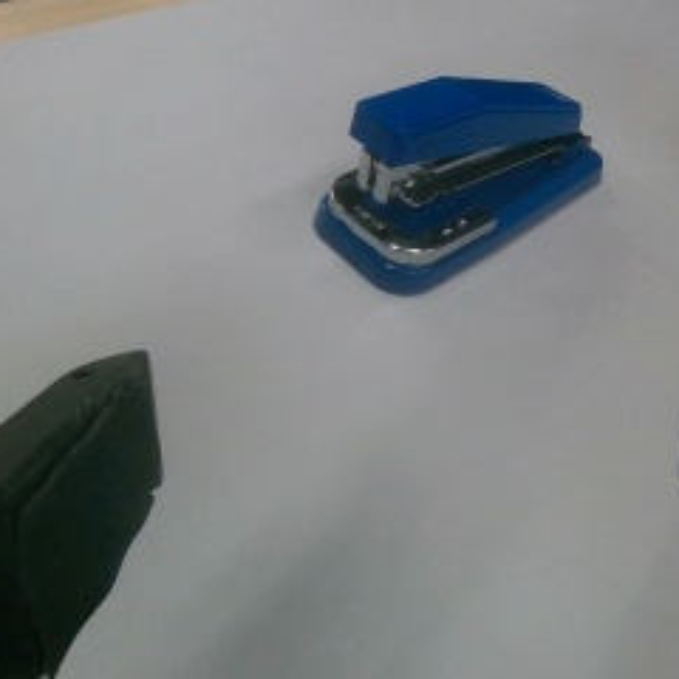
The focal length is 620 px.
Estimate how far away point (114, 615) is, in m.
0.14
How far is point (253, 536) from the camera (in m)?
0.16
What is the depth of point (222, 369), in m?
0.19
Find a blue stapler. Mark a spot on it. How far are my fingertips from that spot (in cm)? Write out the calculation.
Where the fingertips would meet: pixel (411, 380), depth: about 11.4 cm
Blue stapler: pixel (476, 159), depth: about 23.6 cm
Forward = object depth - fingertip depth = 23.6 - 11.4 = 12.2 cm
Right of the fingertips: about 3.5 cm
Down from the fingertips: about -7.7 cm
Straight-line distance = sqrt(forward^2 + right^2 + down^2) = sqrt(12.2^2 + 3.5^2 + (-7.7)^2) = 14.8 cm
